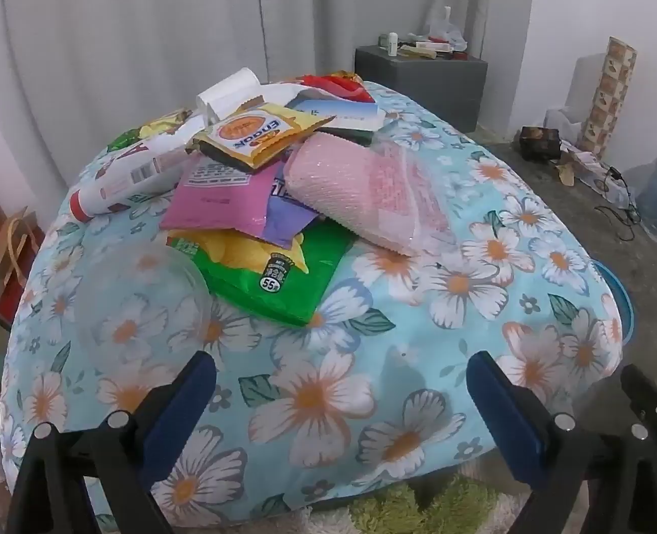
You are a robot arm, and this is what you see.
**Question:** Okay, the flowered cloth at (388, 386) versus the pink packet at (221, 199): which one's closer to the camera? Answer in a sentence.
**Answer:** The flowered cloth at (388, 386) and the pink packet at (221, 199) differ in depth, and the closer of them is the flowered cloth.

**Question:** Okay, the pink padded pouch at (368, 194) versus the red cap at (77, 206): which one's closer to the camera? Answer in a sentence.
**Answer:** The pink padded pouch at (368, 194) and the red cap at (77, 206) differ in depth, and the closer of them is the pink padded pouch.

**Question:** Okay, the yellow wrapper at (262, 133) versus the green snack bag at (282, 285): which one's closer to the camera? Answer in a sentence.
**Answer:** The yellow wrapper at (262, 133) and the green snack bag at (282, 285) differ in depth, and the closer of them is the green snack bag.

**Question:** Okay, the point at (468, 70) versus the point at (365, 361): which one's closer to the camera? Answer in a sentence.
**Answer:** The point at (468, 70) and the point at (365, 361) differ in depth, and the closer of them is the point at (365, 361).

**Question:** Okay, the point at (368, 294) versus the point at (94, 277): which one's closer to the camera? Answer in a sentence.
**Answer:** The point at (368, 294) and the point at (94, 277) differ in depth, and the closer of them is the point at (368, 294).

**Question:** Okay, the point at (484, 361) versus the point at (266, 427): which one's closer to the camera? Answer in a sentence.
**Answer:** The point at (484, 361) and the point at (266, 427) differ in depth, and the closer of them is the point at (484, 361).

**Question:** In this picture, how far from the camera is the point at (470, 88)? Answer in a sentence.
**Answer:** The depth of the point at (470, 88) is 1180 millimeters.

